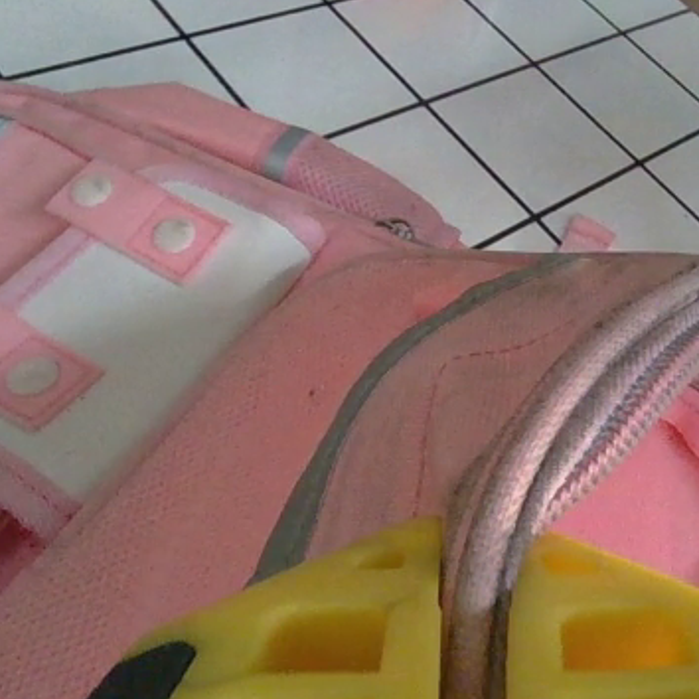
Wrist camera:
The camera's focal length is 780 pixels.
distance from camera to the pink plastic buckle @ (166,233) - 265mm
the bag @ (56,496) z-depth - 194mm
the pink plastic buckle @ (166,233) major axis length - 55mm
